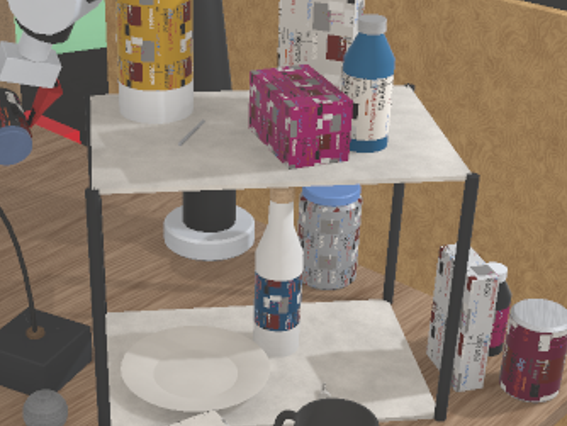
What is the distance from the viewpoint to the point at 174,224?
168.6 cm

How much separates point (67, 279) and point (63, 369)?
0.876ft

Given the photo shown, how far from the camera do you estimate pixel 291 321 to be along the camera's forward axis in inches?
55.67

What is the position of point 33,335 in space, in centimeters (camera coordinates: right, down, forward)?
(-31.0, 15.1, 135.7)

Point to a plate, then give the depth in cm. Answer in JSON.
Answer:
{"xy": [196, 369], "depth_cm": 139.4}

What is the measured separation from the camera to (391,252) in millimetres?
1531

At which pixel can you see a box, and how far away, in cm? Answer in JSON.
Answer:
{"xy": [471, 318], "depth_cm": 134.1}

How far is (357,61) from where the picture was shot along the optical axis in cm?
119.7

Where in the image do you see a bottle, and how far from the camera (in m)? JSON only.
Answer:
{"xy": [369, 84], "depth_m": 1.202}

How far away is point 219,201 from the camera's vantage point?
1647 mm

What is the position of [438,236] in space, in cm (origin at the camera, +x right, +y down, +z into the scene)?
(24.9, 3.9, 180.9)

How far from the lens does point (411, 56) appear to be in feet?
5.678

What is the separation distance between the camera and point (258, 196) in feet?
6.742

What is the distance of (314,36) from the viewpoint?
1.290m
